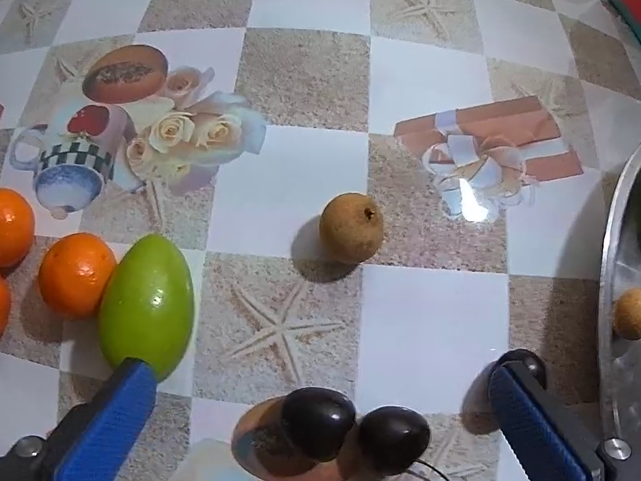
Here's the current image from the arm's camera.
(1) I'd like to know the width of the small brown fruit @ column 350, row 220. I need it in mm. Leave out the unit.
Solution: 24
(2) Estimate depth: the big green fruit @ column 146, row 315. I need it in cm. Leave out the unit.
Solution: 12.5
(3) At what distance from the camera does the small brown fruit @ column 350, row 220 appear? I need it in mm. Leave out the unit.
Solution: 145
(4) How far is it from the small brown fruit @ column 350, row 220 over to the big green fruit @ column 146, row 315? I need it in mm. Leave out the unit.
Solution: 79
